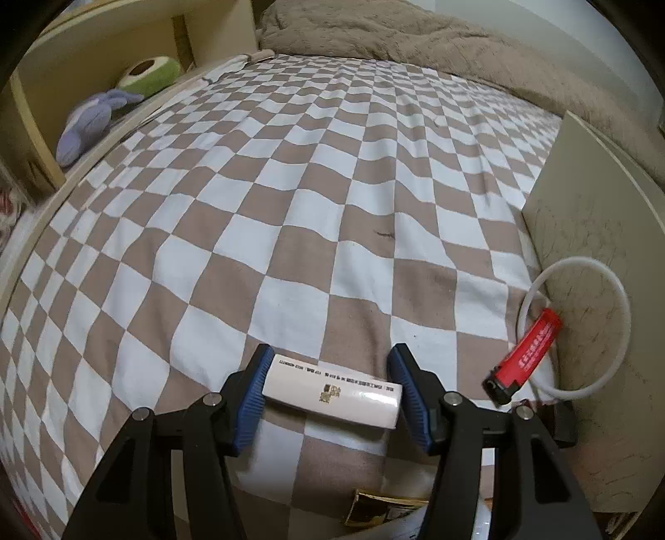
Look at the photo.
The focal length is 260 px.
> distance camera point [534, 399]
approx. 10.6 centimetres
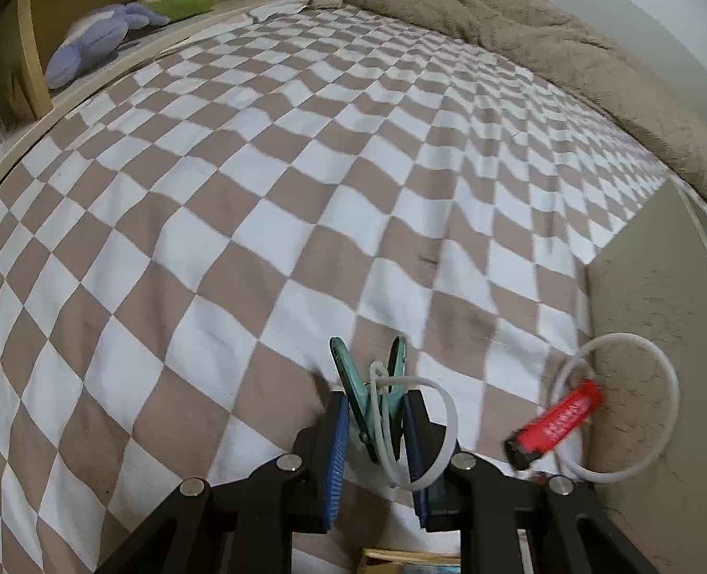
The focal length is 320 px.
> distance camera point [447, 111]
approx. 29.8 centimetres
